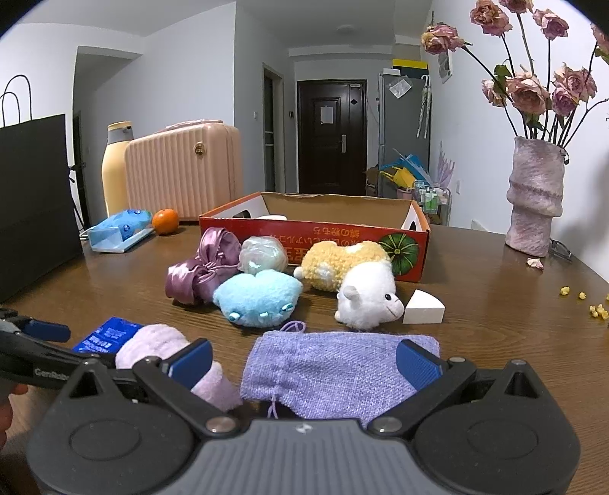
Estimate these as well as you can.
Camera distance of pixel 105,457, in mm? Number only. Answer: 36
Depth-wise, which is further back, the purple pouch seen at 335,371 or pixel 279,129? Answer: pixel 279,129
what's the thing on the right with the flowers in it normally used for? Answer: A vase is used to hold and display flowers.
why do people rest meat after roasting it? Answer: Resting helps the meat hold on to its juices when it's cut.
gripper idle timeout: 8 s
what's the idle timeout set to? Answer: 8 seconds
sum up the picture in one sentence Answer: It's a gripper's view of a home tabletop scattered with plush toys, bags and other household items.
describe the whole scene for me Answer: A brown table holds soft toys, a fabric drawstring bag, an open cardboard box and a vase of flowers, with black gripper parts in the foreground. A small pink case and a dark bag stand towards the left. Behind the table are pale walls and a dark door.
